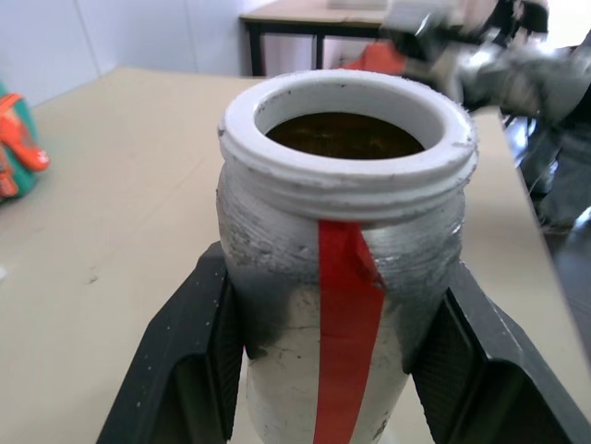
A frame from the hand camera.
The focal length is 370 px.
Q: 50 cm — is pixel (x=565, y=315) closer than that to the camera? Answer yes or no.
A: yes
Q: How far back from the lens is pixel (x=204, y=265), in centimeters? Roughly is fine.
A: ~8 cm
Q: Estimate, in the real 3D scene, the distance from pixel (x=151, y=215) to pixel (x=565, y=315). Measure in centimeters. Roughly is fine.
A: ~38 cm
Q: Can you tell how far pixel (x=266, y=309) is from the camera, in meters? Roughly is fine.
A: ~0.06 m
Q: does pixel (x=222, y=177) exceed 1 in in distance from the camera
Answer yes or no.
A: yes
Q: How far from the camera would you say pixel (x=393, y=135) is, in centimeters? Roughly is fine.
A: ~7 cm
